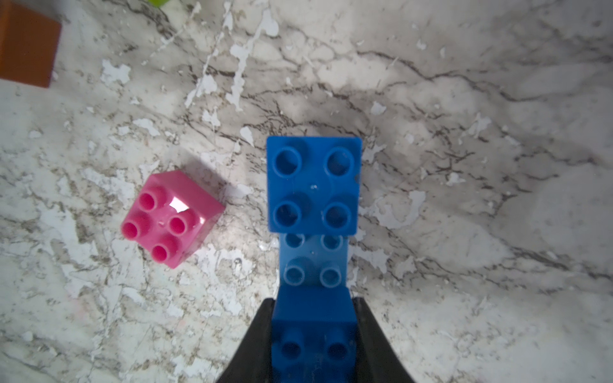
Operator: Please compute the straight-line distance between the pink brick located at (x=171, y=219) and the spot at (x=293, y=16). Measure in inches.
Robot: 4.0 inches.
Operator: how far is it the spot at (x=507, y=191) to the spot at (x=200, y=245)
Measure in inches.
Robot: 6.4 inches.
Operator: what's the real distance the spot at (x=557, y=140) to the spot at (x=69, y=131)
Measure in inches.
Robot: 9.8 inches.
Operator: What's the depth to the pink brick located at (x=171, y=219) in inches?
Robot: 3.7 inches.
